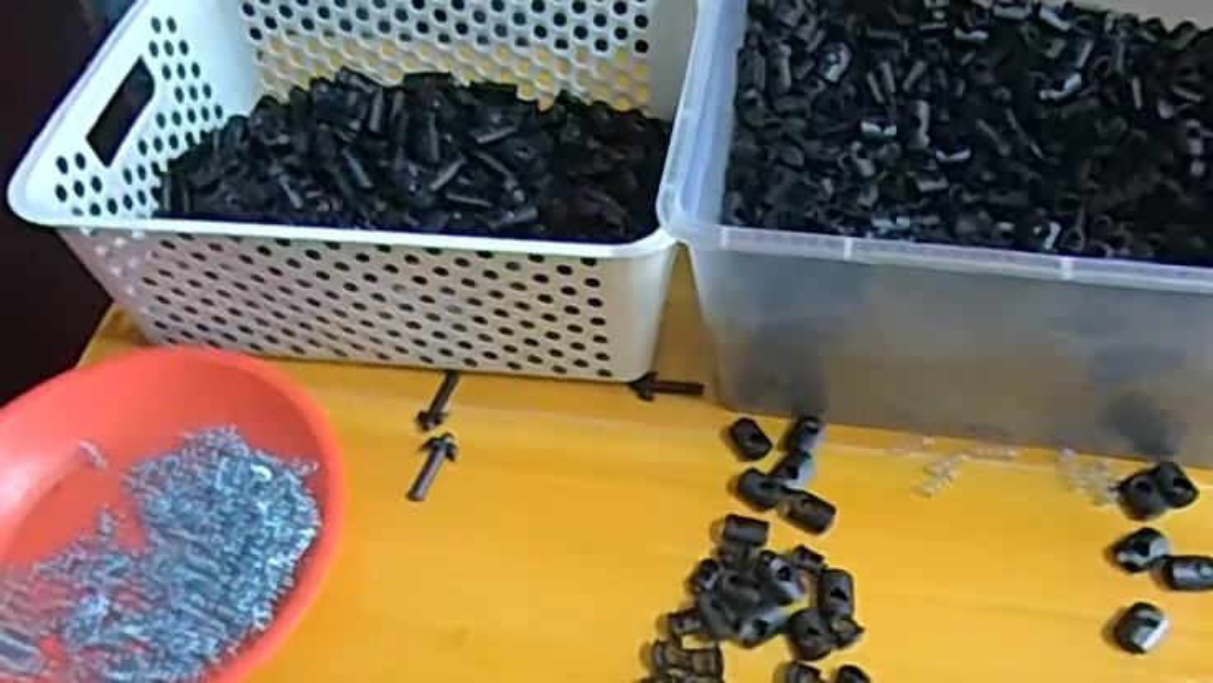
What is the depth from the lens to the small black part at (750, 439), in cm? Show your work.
Opposite edges: (734, 421), (763, 457)
True span parallel to the image plane ≈ 2.2 cm
Apparent span = √((763 - 734)² + (457 - 421)²) = 46 px
Focal length ≈ 1050 px
Distance = focal length × true span / apparent span = 1050 × 2.2 / 46 = 50.2 cm
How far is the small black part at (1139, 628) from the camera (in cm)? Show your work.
Opposite edges: (1120, 648), (1160, 609)
True span parallel to the image plane ≈ 2.3 cm
Apparent span = √((1160 - 1120)² + (648 - 609)²) = 56 px
Distance = focal length × true span / apparent span = 1050 × 2.3 / 56 = 43.1 cm
